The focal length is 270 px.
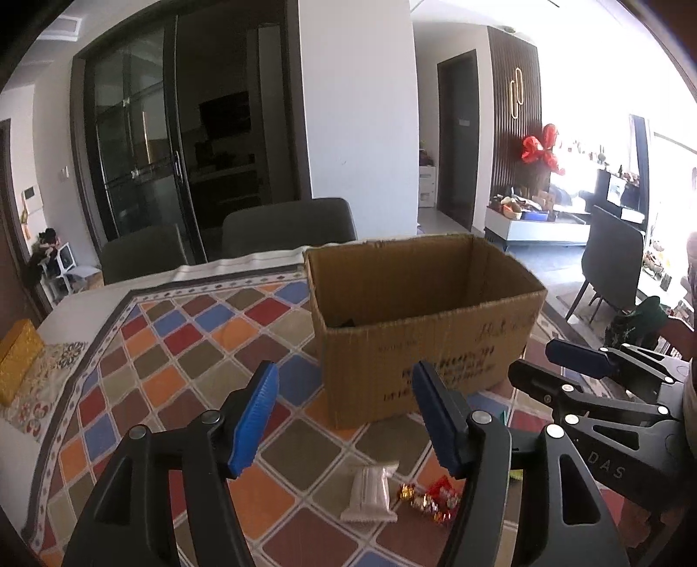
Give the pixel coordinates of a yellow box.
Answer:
[18,358]

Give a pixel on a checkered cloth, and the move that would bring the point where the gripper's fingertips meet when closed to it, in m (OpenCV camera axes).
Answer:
(183, 349), offset (-0.273, 0.054, 0.258)

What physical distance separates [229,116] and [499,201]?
3132 millimetres

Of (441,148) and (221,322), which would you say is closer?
(221,322)

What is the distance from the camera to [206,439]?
64 mm

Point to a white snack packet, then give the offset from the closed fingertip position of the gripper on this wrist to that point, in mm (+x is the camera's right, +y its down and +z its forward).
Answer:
[370,493], offset (23, 138, 58)

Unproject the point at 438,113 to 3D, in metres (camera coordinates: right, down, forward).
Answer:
(1.192, -2.339, 2.694)

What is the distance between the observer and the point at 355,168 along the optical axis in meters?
1.29

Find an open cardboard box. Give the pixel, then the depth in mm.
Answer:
(427, 323), 196 mm

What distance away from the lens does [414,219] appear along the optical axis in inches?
59.03

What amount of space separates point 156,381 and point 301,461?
0.870 ft

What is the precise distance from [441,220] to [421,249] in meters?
3.06

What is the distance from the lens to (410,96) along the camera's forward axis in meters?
1.09

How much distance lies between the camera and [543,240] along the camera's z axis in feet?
6.80

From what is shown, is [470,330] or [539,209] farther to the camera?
[539,209]

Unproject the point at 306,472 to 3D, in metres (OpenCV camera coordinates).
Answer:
(-0.040, 0.180, 0.231)

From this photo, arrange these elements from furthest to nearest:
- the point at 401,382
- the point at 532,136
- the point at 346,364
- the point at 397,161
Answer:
the point at 532,136 → the point at 397,161 → the point at 401,382 → the point at 346,364

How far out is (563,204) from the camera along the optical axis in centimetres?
217.5

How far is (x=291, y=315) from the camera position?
0.46m

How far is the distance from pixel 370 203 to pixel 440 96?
2.51 meters

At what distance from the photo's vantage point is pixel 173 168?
3.872 feet
